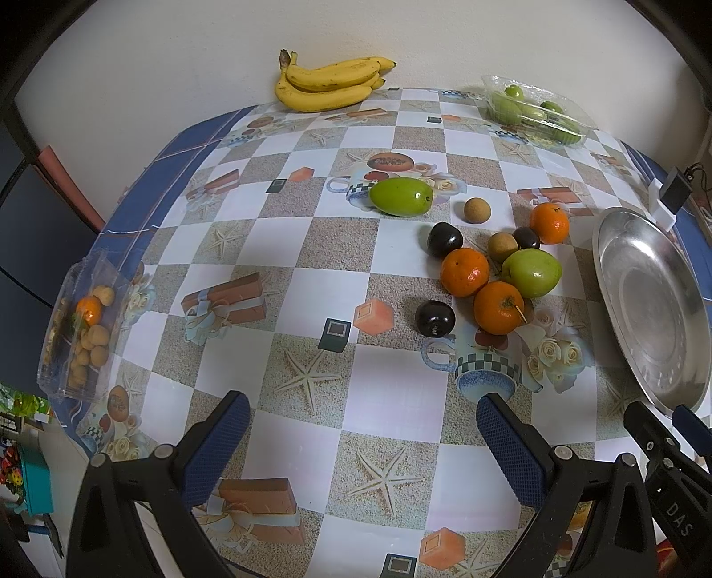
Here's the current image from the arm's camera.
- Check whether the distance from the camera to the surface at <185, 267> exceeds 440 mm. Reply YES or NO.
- NO
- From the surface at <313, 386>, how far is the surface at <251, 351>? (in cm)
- From the surface at <313, 386> to the surface at <251, 351> it is 6.1 cm.
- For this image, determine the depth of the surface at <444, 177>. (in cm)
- Relative to the camera, the surface at <444, 177> sits at a depth of 26.2 cm.
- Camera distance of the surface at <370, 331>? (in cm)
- The estimated depth of the surface at <370, 331> from the camera is 20.0 cm.
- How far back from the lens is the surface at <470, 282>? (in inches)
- Looking through the camera, the surface at <470, 282> is about 7.1 in away.
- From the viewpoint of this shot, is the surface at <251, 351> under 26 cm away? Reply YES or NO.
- YES
